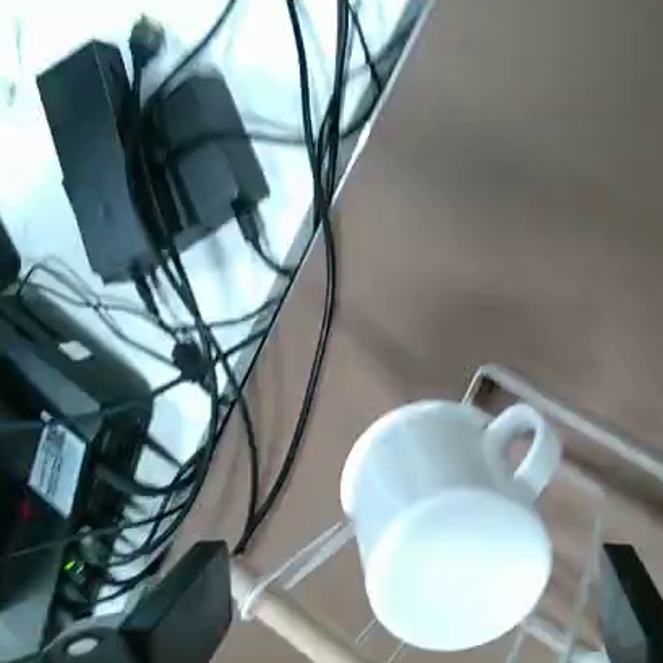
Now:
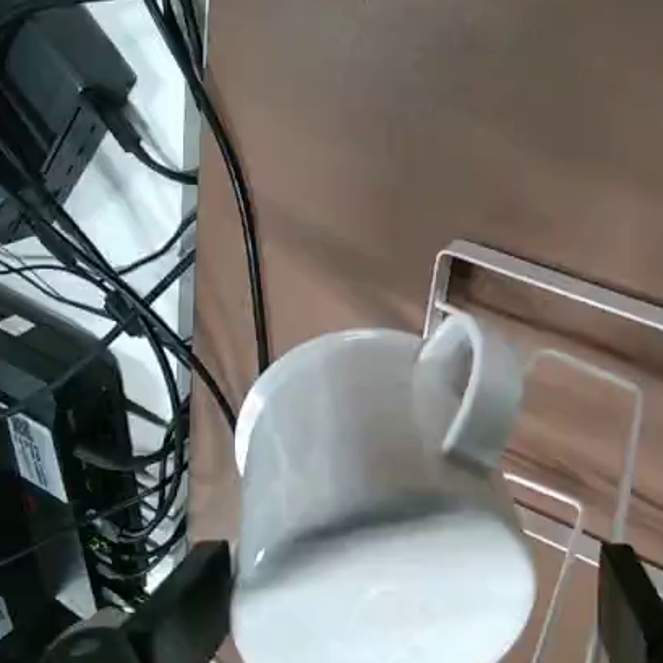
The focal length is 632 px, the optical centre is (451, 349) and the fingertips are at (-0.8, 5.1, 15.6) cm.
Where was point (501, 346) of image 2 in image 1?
[547, 431]
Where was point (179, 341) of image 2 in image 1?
[235, 395]
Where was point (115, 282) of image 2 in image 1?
[203, 334]
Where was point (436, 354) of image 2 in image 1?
[499, 429]
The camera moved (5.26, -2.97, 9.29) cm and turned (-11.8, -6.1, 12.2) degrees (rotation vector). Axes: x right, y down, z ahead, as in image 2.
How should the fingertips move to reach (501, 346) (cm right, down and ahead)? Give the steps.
Same point in image 1: (547, 431)
Lens distortion: small
Without the rotation = (547, 431) rotated by (11.8, 6.1, -12.2) degrees = (618, 272)
Disparity in x = 618 − 501 = 117 px
Pixels from centre = 618 − 451 = 167 px
Depth = (focal length × move right − pixels from centre × move ahead) / disparity = (632 × 5.26 − 167 × 9.29) / 117 = (3324.32 − 1551.43) / 117 = 1772.89 / 117 = 15.2 cm
Right of the camera = (x − centre x) × depth / focal length = (501 − 451) × 15.2 / 632 = 1.2 cm
Down from the camera = (y − centre y) × depth / focal length = (346 − 349) × 15.2 / 632 = -0.1 cm
Offset = (right, down, depth) − fingertips = (1.2, -0.1, 15.2) − (-0.8, 5.1, 15.6) = (2.0, -5.2, -0.4) cm
Between the fingers? no
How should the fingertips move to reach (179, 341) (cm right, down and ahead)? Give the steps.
Same point in image 1: (235, 395)
Lens distortion: small
Without the rotation = (235, 395) rotated by (11.8, 6.1, -12.2) degrees = (308, 302)
Disparity in x = 308 − 179 = 129 px
Pixels from centre = 308 − 451 = -143 px
Depth = (focal length × move right − pixels from centre × move ahead) / disparity = (632 × 5.26 − (-143) × 9.29) / 129 = (3324.32 − (-1328.47)) / 129 = 4652.79 / 129 = 36.1 cm
Right of the camera ≈ -15.7 cm
Down from the camera ≈ -0.5 cm
Offset = (right, down, depth) − fingertips = (-15.7, -0.5, 36.1) − (-0.8, 5.1, 15.6) = (-14.9, -5.6, 20.5) cm
Between the fingers? no
